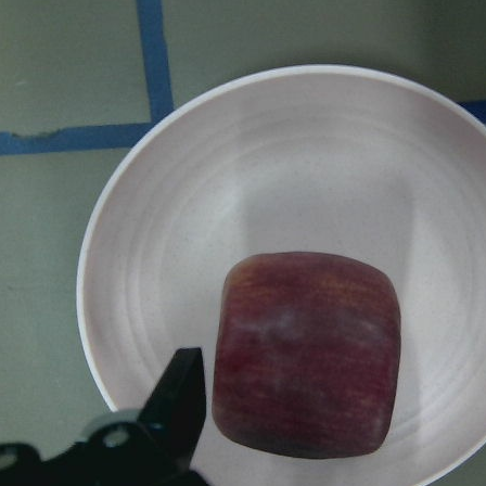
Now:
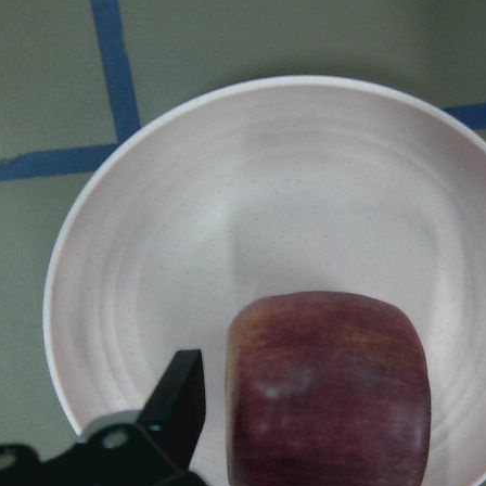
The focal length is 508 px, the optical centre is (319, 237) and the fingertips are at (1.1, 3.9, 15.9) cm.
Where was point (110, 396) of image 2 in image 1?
[131, 360]
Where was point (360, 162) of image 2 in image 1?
[373, 147]
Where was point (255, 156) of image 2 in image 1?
[276, 139]
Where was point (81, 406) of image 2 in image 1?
[106, 366]
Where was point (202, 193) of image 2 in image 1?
[227, 171]
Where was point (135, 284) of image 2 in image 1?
[160, 254]
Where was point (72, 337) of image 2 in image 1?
[100, 302]
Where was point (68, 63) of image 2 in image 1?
[110, 47]
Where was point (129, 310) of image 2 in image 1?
[153, 279]
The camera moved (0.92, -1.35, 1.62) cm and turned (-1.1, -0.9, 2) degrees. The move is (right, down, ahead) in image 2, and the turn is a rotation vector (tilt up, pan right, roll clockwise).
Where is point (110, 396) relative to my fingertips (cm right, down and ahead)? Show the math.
In image 1: (131, 360)
Lens distortion: small
Without the rotation = (131, 360) rotated by (1.1, 0.9, -2) degrees = (145, 355)
Shift in y = 355 - 396 = -41 px
Pixels from centre = 355 - 237 = 118 px
Depth = (focal length * move down - pixels from centre * move ahead) / shift = (508 * (-1.35) - 118 * 1.62) / (-41) = (-685.8 - 191.16) / (-41) = -876.96 / (-41) = 21.4 cm
Right of the camera = (x - centre x) * depth / focal length = (110 - 319) * 21.4 / 508 = -8.8 cm
Down from the camera = (y - centre y) * depth / focal length = (396 - 237) * 21.4 / 508 = 6.7 cm
Offset = (right, down, depth) - fingertips = (-8.8, 6.7, 21.4) - (1.1, 3.9, 15.9) = (-9.9, 2.8, 5.5) cm
Between the fingers? no
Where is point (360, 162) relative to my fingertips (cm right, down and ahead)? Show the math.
In image 1: (373, 147)
Lens distortion: small
Without the rotation = (373, 147) rotated by (1.1, 0.9, -2) degrees = (378, 135)
Shift in y = 135 - 162 = -27 px
Pixels from centre = 135 - 237 = -102 px
Depth = (focal length * move down - pixels from centre * move ahead) / shift = (508 * (-1.35) - (-102) * 1.62) / (-27) = (-685.8 - (-165.24)) / (-27) = -520.56 / (-27) = 19.3 cm
Right of the camera = (x - centre x) * depth / focal length = (360 - 319) * 19.3 / 508 = 1.6 cm
Down from the camera = (y - centre y) * depth / focal length = (162 - 237) * 19.3 / 508 = -2.8 cm
Offset = (right, down, depth) - fingertips = (1.6, -2.8, 19.3) - (1.1, 3.9, 15.9) = (0.5, -6.7, 3.4) cm
Between the fingers? no
